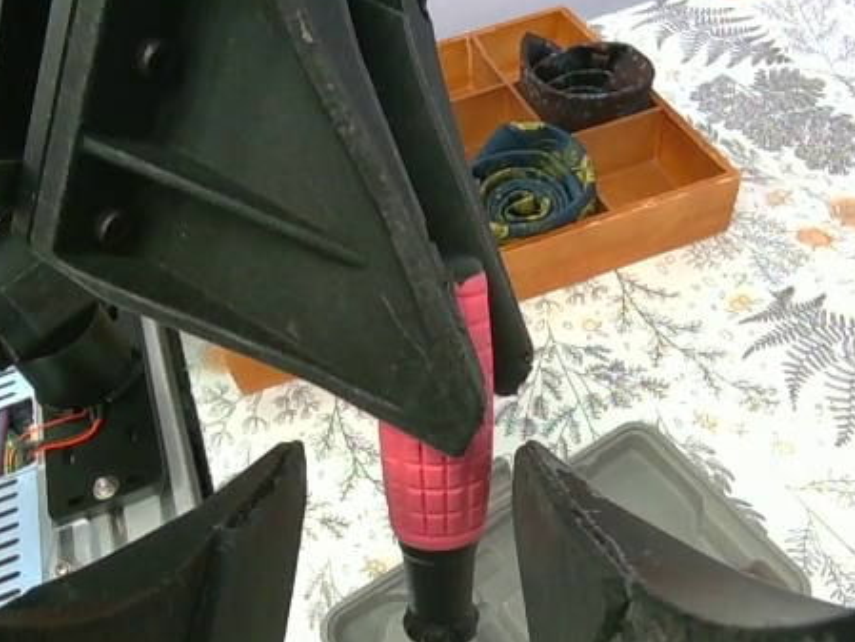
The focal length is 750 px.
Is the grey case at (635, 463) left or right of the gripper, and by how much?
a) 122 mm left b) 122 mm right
b) 122 mm right
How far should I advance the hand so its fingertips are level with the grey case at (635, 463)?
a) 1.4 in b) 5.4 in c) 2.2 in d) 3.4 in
b) 5.4 in
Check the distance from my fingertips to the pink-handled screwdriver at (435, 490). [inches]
0.5 in
